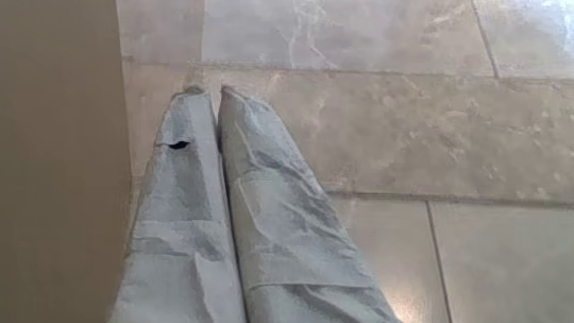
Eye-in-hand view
which farther the surface at (x=563, y=98) or the surface at (x=453, y=213): surface at (x=563, y=98)
the surface at (x=512, y=247) depth value (inches): 38.5
the surface at (x=503, y=244) depth from viewpoint (inches): 38.6
viewer distance to the surface at (x=358, y=192) (inches): 39.7
distance camera to the surface at (x=516, y=176) (inches): 41.8
the surface at (x=477, y=193) depth (from camera) (inches): 40.7
